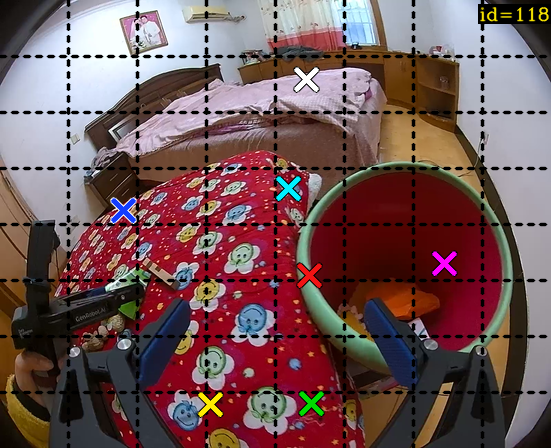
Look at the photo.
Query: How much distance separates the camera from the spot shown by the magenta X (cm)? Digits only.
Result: 24.6
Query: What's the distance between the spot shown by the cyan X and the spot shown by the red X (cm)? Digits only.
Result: 27.5
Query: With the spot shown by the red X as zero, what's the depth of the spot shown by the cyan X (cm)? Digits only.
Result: 24.3
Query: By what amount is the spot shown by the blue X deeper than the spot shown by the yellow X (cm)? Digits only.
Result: 27.9
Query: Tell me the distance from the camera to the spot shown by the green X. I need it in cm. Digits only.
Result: 11.3
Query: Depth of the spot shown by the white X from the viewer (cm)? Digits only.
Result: 137.9
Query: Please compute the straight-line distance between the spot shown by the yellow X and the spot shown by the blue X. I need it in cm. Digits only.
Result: 46.1
